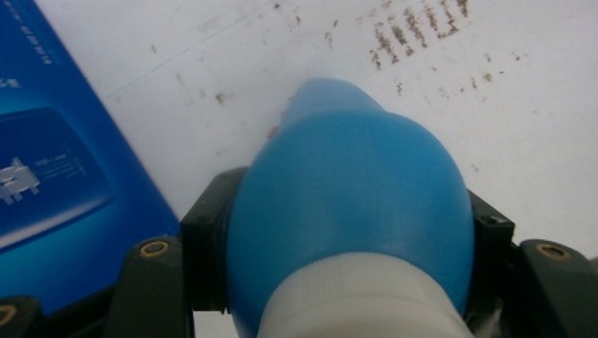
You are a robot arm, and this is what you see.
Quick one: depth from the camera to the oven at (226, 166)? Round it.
I can't find the oven in this picture.
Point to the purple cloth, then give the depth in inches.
I'd need a view that shows the purple cloth, and this one doesn't.
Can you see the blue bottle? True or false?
True
